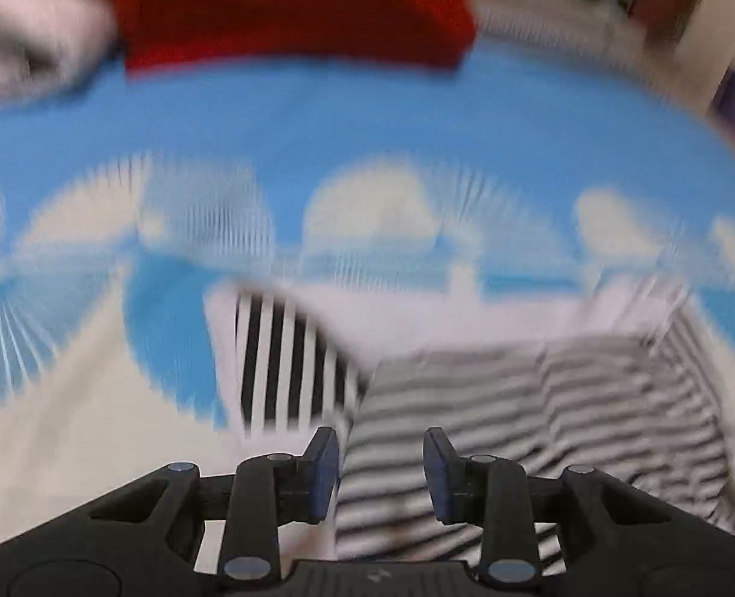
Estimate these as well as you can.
- what is distance of the surface at column 146, row 19 to the camera
Answer in cm. Use a full sentence.
- From the look of it, the surface at column 146, row 19 is 49.1 cm from the camera.
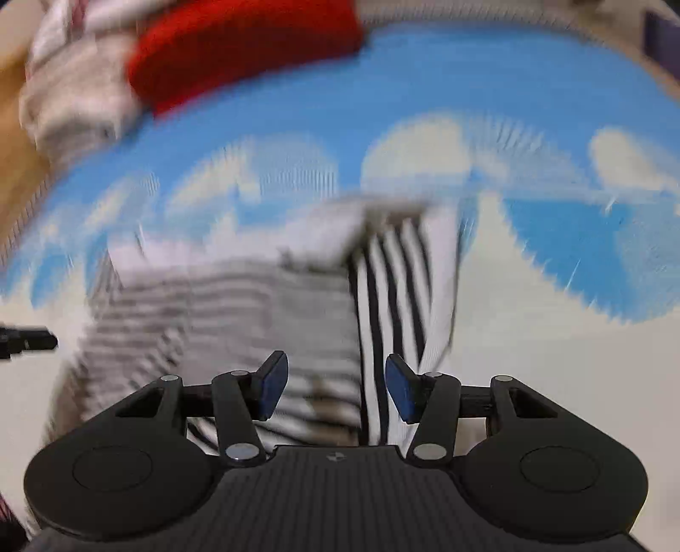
- what is distance of the surface at column 182, row 229 to the camera
Answer in cm. Use a full sentence.
- From the look of it, the surface at column 182, row 229 is 37.8 cm from the camera.
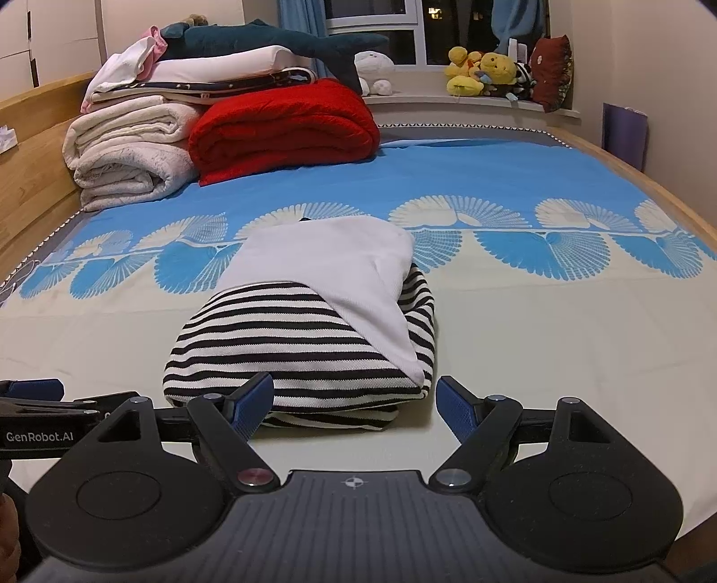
- what is distance of the surface at column 473, row 372 to the camera
Answer in cm. Use a full sentence.
- From the look of it, the surface at column 473, row 372 is 31.8 cm from the camera.
